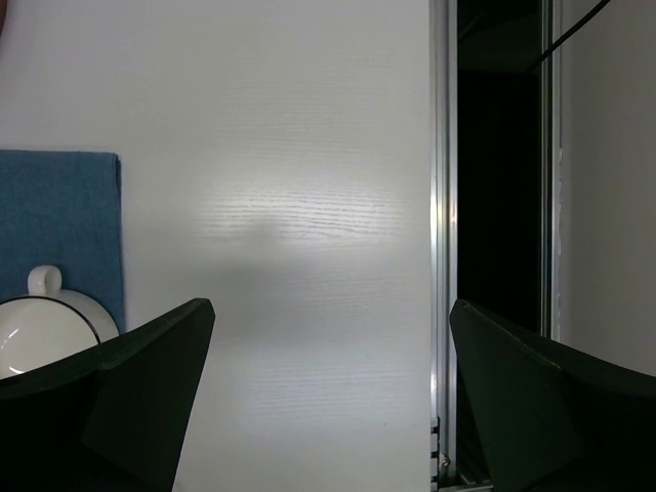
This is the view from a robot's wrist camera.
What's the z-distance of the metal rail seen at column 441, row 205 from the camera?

about 17 inches

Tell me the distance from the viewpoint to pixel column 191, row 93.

about 15 inches

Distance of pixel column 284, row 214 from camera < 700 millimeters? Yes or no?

yes

